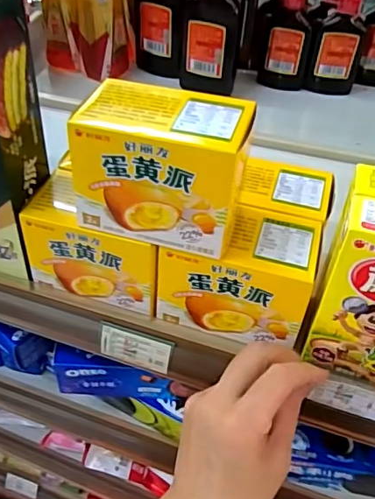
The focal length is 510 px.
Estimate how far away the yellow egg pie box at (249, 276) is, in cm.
38.4
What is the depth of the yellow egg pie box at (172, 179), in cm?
34.3
